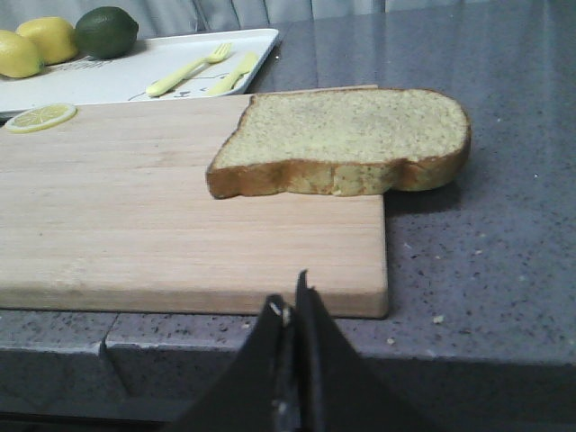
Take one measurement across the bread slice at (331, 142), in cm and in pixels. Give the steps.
True span ≈ 13.9 cm
Edge pixels: (224, 144), (470, 140)
Span in pixels = √((470 − 224)² + (144 − 140)²) = 246 px
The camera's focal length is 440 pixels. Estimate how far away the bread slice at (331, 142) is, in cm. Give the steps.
Depth = focal length × true span ÷ span in pixels = 440 × 13.9 ÷ 246 = 24.9 cm
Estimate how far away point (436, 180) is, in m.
0.230
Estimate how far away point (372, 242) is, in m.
0.201
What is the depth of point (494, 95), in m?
0.364
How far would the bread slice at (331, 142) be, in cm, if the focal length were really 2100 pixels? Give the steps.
Depth = focal length × true span ÷ span in pixels = 2100 × 13.9 ÷ 246 = 118.7 cm
